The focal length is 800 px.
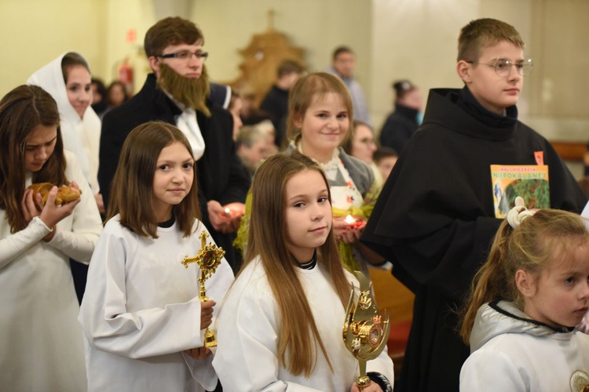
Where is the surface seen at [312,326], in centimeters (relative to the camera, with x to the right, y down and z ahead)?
(6, 46, 281)

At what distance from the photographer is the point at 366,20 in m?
13.4

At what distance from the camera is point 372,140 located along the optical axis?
7.02 m

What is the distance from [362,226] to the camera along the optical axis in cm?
389

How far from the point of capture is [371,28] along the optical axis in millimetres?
12328

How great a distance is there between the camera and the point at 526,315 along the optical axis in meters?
2.72

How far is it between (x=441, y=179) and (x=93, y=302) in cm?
164

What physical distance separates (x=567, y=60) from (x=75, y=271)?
35.8ft

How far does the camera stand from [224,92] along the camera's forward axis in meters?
5.17

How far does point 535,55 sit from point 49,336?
36.9ft

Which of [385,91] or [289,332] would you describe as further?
[385,91]

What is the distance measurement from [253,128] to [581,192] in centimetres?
410

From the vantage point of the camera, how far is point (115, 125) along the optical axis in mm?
4387

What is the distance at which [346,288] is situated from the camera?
118 inches

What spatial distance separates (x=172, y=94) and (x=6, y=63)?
11.0m

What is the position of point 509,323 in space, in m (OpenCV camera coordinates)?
(0.72, 0.43, 2.68)

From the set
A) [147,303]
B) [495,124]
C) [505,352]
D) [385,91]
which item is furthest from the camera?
[385,91]

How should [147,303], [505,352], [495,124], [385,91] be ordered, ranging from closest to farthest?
1. [505,352]
2. [147,303]
3. [495,124]
4. [385,91]

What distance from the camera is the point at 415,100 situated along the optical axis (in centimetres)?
1011

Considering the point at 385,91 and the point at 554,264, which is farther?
the point at 385,91

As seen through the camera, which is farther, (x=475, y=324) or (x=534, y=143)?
(x=534, y=143)

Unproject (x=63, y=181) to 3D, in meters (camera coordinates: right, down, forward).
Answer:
(-1.09, -0.07, 3.78)

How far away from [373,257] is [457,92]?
93 cm
